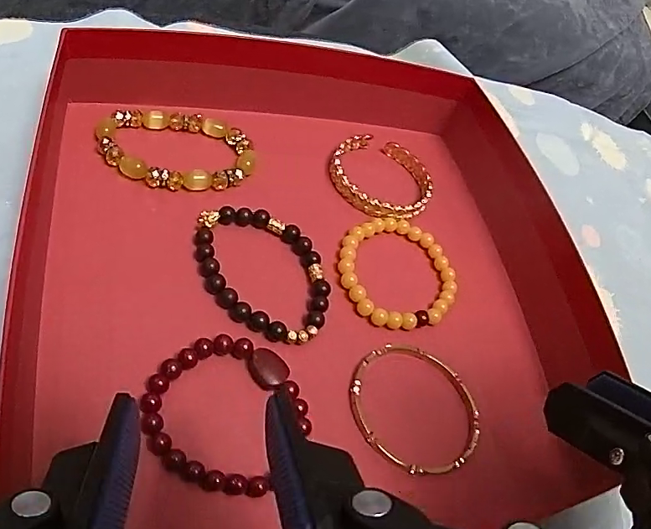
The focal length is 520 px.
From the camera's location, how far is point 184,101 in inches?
10.42

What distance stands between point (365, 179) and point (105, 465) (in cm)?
22.4

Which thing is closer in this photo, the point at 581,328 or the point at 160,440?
the point at 160,440

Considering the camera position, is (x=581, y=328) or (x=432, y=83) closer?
(x=581, y=328)

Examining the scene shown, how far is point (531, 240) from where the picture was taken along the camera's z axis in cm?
26.2

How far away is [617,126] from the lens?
0.504 metres

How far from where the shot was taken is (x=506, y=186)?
0.280 meters

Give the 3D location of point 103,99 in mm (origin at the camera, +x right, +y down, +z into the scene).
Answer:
(-115, -90, 248)

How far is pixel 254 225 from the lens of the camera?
237mm

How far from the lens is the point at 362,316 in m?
0.228

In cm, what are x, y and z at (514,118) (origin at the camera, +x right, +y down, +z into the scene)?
(16.2, -11.8, 40.0)

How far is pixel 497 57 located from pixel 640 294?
0.685 metres

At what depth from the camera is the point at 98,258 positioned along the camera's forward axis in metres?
0.198

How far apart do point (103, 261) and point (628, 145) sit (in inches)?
20.85

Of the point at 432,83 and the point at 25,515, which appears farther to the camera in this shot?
the point at 432,83

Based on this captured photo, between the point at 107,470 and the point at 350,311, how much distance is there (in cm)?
15.4

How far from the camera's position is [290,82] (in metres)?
0.274
